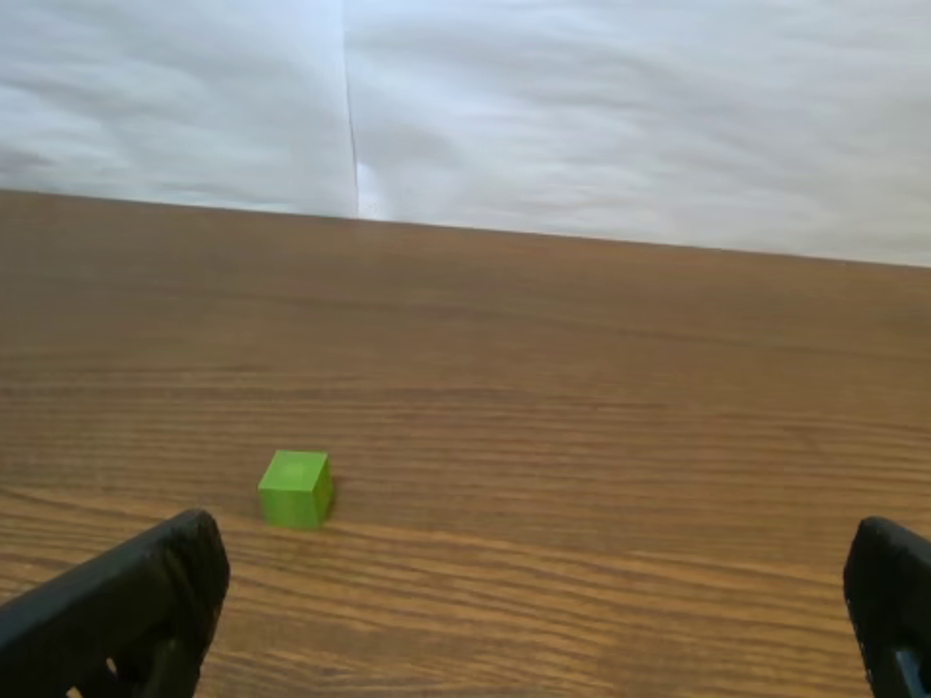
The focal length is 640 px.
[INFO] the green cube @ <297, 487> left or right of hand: left
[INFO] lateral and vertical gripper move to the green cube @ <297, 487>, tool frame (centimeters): left 12, down 13
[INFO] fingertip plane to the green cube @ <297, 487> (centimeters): 16
